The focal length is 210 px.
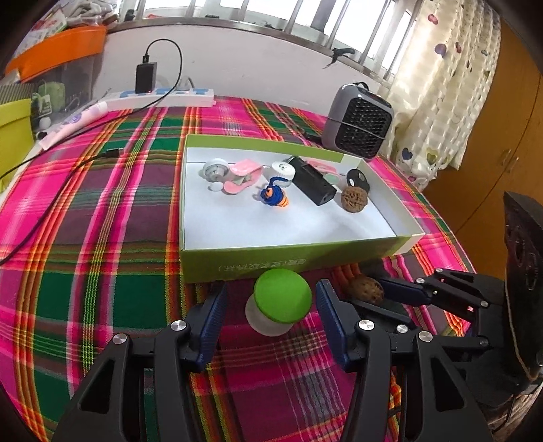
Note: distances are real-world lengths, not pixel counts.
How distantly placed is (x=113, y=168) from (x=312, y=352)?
0.826 feet

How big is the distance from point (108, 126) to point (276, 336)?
0.37 m

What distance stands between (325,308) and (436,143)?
0.92 meters

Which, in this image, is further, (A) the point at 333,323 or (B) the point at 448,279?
(B) the point at 448,279

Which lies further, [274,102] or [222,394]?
[274,102]

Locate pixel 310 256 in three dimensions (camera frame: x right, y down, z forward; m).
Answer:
(0.026, 0.017, 0.138)

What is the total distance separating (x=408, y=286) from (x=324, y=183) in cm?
13.3

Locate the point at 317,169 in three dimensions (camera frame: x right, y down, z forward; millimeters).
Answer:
(55, -73, 239)

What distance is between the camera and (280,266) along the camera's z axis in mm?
138

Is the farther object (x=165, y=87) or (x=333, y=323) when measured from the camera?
(x=165, y=87)

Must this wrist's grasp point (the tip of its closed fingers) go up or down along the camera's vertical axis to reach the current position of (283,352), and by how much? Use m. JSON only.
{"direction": "down", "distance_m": 0.039}

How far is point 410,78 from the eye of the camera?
0.46 m

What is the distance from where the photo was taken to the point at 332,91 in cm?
54.8

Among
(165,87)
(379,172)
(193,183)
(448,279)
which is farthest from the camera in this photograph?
(165,87)

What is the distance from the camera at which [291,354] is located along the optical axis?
113 mm

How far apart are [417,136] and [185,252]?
0.85 meters

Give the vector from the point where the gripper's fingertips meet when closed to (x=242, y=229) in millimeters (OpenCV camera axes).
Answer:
(-23, -36, 37)

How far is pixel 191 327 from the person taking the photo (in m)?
0.08

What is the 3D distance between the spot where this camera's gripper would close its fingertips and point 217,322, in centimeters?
4.8

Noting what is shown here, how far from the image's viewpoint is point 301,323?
0.423 feet

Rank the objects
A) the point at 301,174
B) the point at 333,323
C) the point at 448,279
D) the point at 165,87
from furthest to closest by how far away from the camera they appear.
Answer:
the point at 165,87 > the point at 301,174 > the point at 448,279 > the point at 333,323

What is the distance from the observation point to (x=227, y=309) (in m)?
0.12

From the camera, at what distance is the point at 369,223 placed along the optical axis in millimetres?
226

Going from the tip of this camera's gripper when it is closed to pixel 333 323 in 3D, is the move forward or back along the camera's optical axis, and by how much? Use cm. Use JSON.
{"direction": "back", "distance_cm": 4.7}

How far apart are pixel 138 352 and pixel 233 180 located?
6.23 inches

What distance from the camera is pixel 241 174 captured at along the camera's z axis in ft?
0.57

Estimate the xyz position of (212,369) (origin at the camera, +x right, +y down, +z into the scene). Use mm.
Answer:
(-33, 77, 95)
